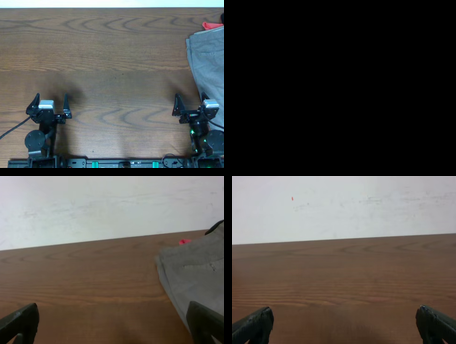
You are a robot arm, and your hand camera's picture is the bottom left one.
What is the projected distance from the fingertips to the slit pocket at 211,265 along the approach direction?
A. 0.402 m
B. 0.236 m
B
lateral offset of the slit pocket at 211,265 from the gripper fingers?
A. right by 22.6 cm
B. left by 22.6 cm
A
